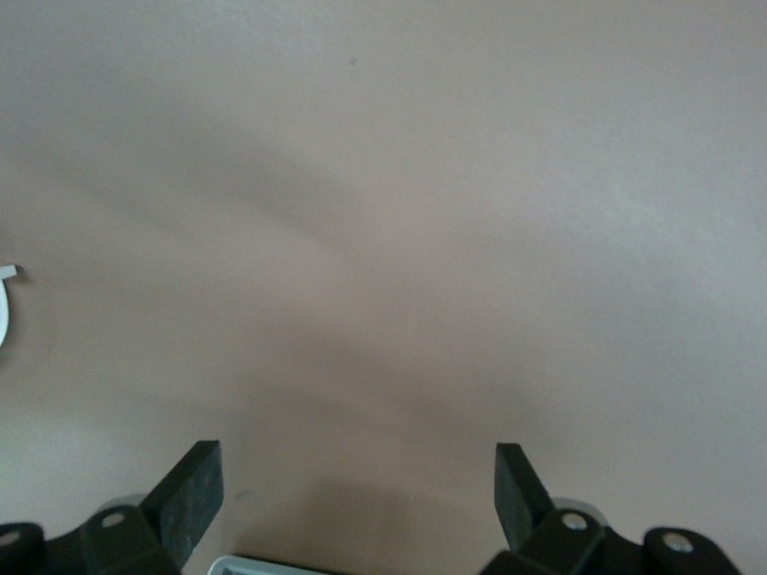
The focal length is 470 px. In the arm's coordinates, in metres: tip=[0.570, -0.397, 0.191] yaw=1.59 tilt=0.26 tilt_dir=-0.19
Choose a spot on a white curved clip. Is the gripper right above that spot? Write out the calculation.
White curved clip: at (8, 270)
Spot straight below the gripper: (386, 288)
Error right in the picture ≈ -0.291 m
Error up in the picture ≈ 0.018 m
Picture right, in the arm's axes = (cos(yaw), sin(yaw)) = (cos(1.59), sin(1.59)) = (-0.019, 1.000)
Picture up, in the arm's axes = (-sin(yaw), cos(yaw)) = (-1.000, -0.019)
Move = error right × picture right + error up × picture up = -0.291 × (-0.019, 1.000) + 0.018 × (-1.000, -0.019) = (-0.012, -0.291) m
Target = tip + move = (0.570, -0.397) + (-0.012, -0.291) = (0.558, -0.688) m
Length of the move = √((-0.012)² + (-0.291)²) = 0.291 m
Lined up (within 0.02 m)? 0.291 ≥ 0.02, so no
